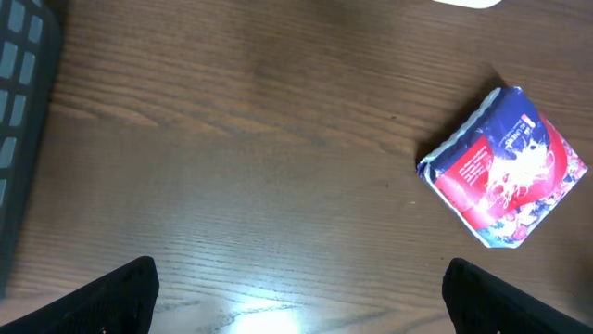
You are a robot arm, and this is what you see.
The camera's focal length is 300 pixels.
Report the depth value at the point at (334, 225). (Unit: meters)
0.337 meters

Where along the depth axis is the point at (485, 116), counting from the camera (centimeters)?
30.9 centimeters

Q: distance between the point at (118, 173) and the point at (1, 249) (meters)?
0.119 meters

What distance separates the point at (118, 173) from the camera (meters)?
0.307 meters

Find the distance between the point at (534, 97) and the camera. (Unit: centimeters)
36.3 centimeters

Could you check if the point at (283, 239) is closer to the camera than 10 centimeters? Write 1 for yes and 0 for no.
0

